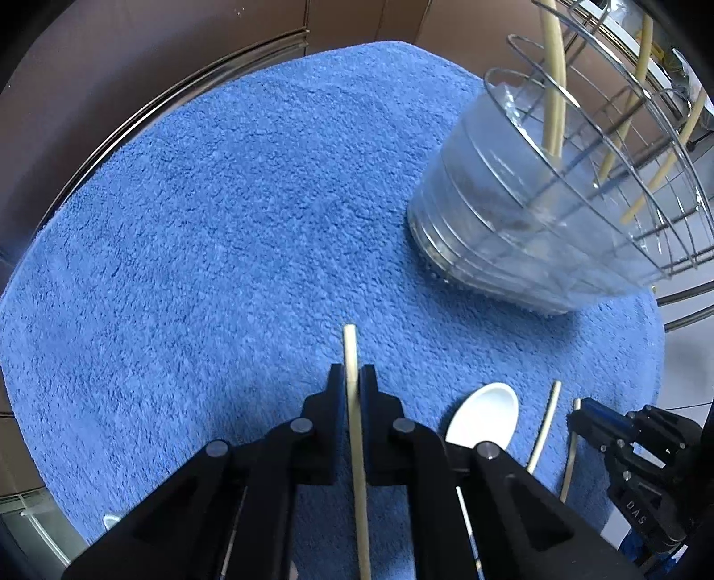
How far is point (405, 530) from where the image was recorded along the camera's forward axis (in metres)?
0.096

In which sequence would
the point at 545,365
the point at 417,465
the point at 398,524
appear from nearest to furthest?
the point at 417,465, the point at 398,524, the point at 545,365

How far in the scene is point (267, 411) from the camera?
10.3 centimetres

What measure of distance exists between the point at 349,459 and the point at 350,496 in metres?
0.019

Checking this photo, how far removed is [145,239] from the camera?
111 mm

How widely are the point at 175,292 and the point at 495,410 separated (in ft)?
0.548

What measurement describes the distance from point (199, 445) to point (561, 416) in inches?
7.90

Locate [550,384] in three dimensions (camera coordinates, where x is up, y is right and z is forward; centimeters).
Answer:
(-5.1, 12.0, 12.9)

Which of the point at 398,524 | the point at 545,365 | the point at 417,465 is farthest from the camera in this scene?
the point at 545,365

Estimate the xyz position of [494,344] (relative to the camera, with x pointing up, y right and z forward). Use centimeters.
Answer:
(-2.3, 7.4, 12.8)

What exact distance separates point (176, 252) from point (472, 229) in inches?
5.34

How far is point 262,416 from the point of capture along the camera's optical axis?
0.102 m

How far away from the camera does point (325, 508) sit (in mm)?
97

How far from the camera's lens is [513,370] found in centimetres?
12.6

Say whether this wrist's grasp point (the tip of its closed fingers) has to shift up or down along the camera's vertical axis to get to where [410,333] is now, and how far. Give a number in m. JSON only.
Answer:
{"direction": "up", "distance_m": 0.020}

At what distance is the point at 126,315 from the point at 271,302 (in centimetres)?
7.7

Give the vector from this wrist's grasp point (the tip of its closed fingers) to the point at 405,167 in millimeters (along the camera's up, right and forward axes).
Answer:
(115, 32, 19)

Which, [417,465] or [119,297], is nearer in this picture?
[417,465]

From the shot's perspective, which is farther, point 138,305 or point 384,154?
point 384,154

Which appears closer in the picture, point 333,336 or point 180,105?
point 333,336

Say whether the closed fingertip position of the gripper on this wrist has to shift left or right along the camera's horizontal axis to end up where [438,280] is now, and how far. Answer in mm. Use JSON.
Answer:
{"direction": "right", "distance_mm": 43}

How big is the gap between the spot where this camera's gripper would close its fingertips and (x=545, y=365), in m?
0.115

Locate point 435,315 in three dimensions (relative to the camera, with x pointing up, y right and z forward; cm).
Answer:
(-0.7, 3.9, 12.7)

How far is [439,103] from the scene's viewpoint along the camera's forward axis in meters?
0.180

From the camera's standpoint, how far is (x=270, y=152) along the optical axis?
0.137 m

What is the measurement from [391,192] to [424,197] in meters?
0.021

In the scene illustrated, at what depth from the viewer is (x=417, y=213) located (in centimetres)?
13.3
